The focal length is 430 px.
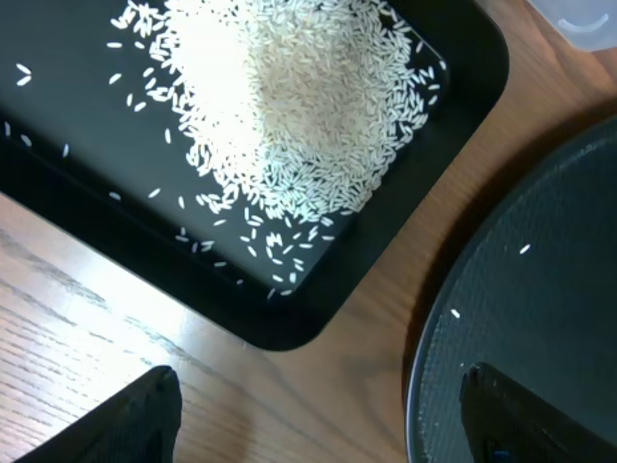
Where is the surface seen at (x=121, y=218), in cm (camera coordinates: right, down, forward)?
(-9.4, -0.6, 22.1)

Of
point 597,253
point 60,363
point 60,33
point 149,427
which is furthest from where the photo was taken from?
point 597,253

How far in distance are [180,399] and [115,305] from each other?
154 mm

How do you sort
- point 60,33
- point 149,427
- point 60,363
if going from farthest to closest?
point 60,363 > point 60,33 > point 149,427

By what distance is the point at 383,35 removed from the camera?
22.5cm

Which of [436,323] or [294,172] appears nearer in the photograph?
[294,172]

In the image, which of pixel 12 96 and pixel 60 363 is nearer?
pixel 12 96

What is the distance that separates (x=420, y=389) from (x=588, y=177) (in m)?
0.166

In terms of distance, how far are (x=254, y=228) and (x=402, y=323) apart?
109mm

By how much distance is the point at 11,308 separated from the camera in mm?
226

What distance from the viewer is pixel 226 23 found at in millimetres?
212

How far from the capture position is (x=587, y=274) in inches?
10.68

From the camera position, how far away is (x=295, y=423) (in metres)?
0.266

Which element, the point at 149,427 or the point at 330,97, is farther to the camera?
the point at 330,97

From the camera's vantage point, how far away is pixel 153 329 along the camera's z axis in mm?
240

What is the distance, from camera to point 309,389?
263 millimetres

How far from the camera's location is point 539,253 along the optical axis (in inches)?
10.31

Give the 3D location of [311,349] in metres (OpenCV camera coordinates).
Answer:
(0.002, 0.070, 0.258)

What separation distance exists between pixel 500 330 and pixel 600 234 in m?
0.088

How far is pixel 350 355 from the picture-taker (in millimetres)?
263

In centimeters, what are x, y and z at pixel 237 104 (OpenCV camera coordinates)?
(-3.6, -6.4, 22.1)

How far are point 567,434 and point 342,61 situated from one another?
0.203m

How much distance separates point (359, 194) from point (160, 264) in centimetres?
11.2
